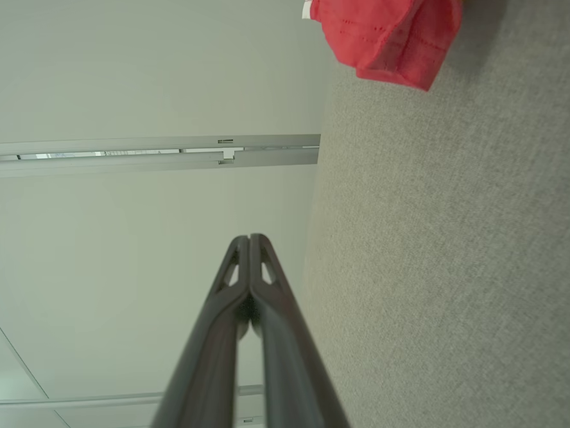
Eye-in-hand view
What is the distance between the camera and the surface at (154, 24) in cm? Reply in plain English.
Maybe 56.2 cm.
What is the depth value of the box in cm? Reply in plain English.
I can't tell, because I don't see any box.
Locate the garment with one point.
(394, 33)
